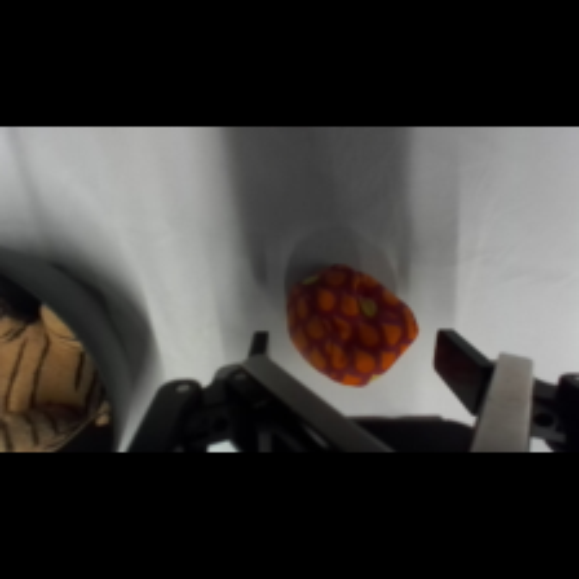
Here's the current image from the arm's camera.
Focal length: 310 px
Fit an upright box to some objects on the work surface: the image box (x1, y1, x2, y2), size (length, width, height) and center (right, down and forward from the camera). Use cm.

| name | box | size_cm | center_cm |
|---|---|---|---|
| orange patterned beanbag | [287, 266, 419, 388] | [6.2, 5.7, 5.2] | [3.1, 1.5, 18.2] |

